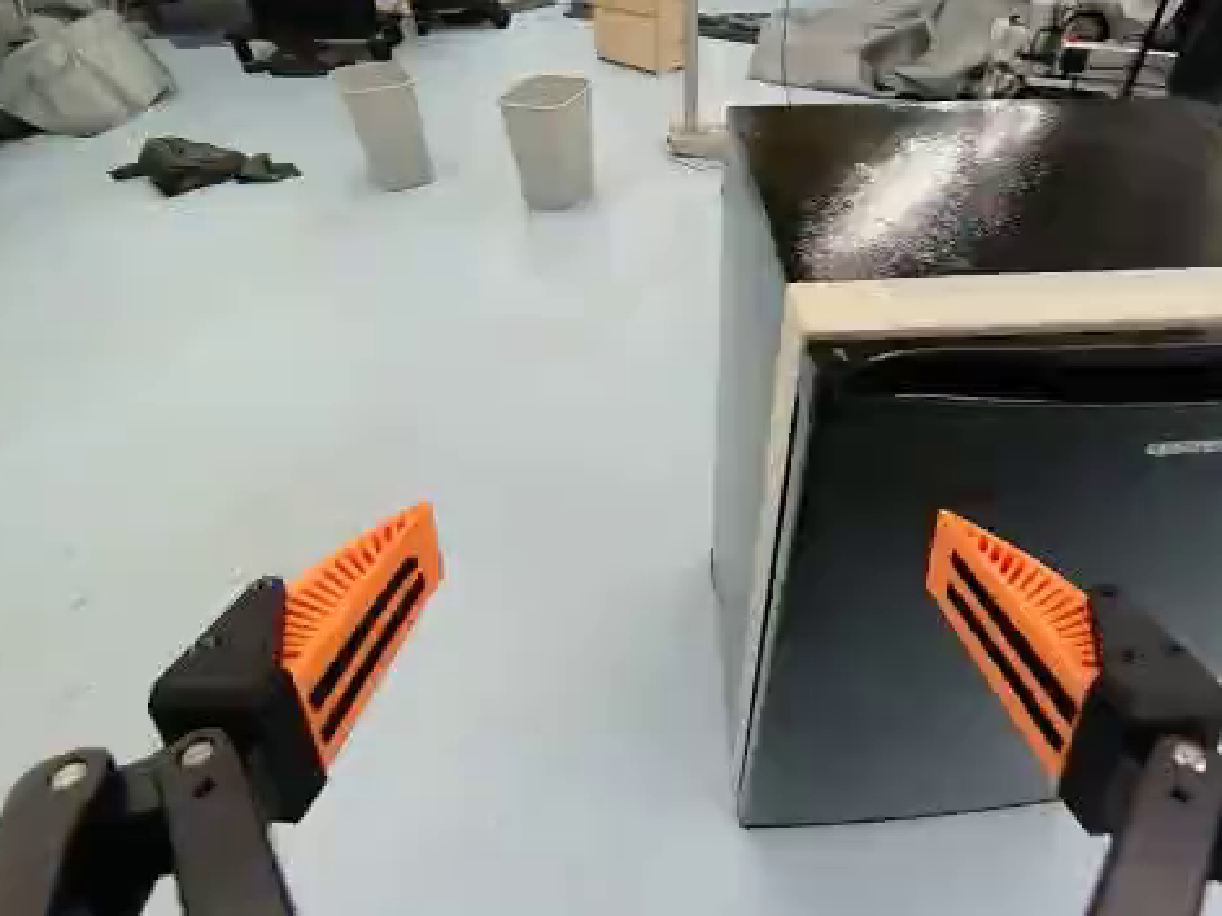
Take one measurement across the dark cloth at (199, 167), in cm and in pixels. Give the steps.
Real span ~ 72.8 cm
Opposite edges: (120, 167), (297, 167)
Apparent span = 297 - 120 = 177 px
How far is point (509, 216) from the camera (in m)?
2.178
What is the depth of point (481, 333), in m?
1.666
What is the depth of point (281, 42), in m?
3.662
